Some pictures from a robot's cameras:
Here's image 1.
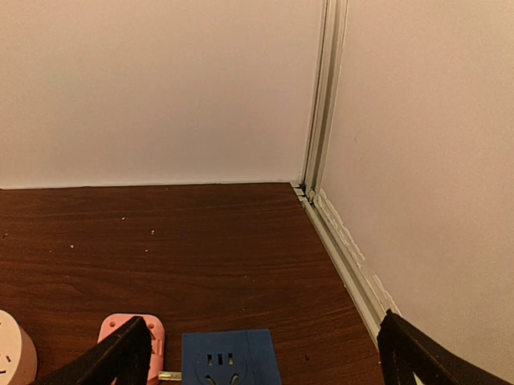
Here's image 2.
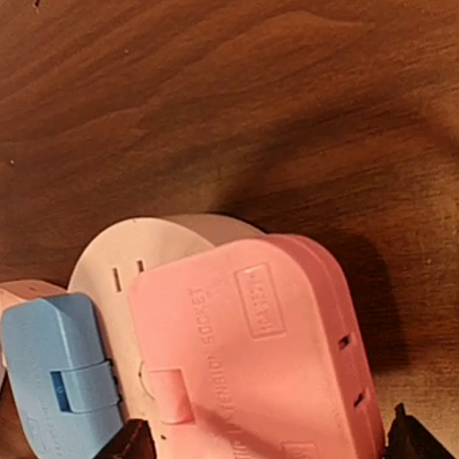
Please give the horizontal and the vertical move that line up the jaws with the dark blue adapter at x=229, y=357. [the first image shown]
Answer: 2.1 centimeters left and 6.6 centimeters down to line up with the dark blue adapter at x=229, y=357.
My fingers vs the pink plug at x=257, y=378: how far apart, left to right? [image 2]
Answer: 0.3 centimeters left.
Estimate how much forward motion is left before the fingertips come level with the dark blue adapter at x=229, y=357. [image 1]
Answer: About 3.0 centimeters.
